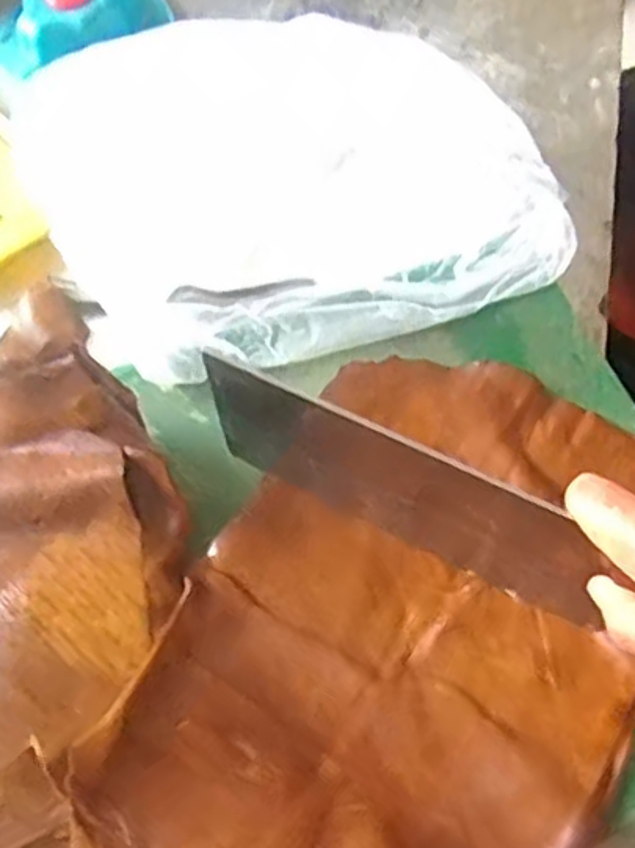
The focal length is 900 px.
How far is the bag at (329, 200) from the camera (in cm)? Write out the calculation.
Edges: (54, 243), (519, 116)
Physical size ≈ 27.1 cm
Size in the image = √((519 - 54)² + (243 - 116)²) = 482 px
Depth = focal length · physical size / size in the image = 900 · 27.1 / 482 = 50.6 cm
